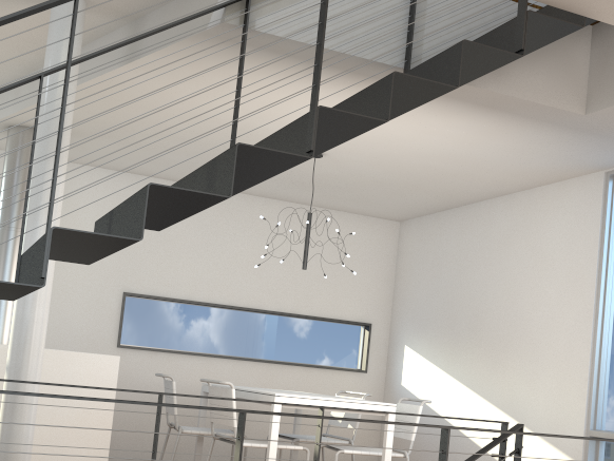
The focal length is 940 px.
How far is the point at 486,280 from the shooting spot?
21.1ft

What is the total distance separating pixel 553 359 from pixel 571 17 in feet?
8.81

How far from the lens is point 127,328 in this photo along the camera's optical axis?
698 centimetres

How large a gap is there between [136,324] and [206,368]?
61 centimetres

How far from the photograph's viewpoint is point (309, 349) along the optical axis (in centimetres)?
750

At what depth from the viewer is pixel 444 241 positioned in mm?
7071

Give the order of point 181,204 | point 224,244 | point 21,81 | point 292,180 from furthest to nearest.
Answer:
1. point 224,244
2. point 292,180
3. point 21,81
4. point 181,204

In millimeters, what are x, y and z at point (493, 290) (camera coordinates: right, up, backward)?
(1274, -410, -6329)

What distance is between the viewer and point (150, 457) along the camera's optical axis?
6846 millimetres

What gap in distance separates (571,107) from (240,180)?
1.89 meters

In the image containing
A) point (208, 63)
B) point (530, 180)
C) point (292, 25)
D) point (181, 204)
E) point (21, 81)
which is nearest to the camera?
point (181, 204)

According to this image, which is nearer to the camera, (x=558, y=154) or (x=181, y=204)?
(x=181, y=204)

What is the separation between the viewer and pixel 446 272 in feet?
22.8

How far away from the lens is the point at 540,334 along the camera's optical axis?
5739 mm

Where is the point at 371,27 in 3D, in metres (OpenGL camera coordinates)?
(0.28, 0.86, -4.09)

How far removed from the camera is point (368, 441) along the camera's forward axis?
750 centimetres

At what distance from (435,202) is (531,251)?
1.07 meters

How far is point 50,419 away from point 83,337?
198 centimetres

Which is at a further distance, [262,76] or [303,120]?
[262,76]

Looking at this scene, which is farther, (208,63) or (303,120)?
(208,63)

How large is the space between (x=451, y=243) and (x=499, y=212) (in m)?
0.65

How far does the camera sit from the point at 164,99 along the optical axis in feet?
16.5

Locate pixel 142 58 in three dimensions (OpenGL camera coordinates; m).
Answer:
(-0.75, 0.78, -4.41)
